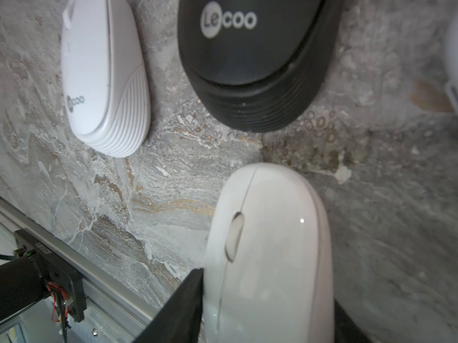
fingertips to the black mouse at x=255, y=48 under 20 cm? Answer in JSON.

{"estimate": true}

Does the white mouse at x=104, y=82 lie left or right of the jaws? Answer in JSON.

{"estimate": "left"}

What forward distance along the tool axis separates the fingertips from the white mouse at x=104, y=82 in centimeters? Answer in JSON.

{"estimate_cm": 4.6}

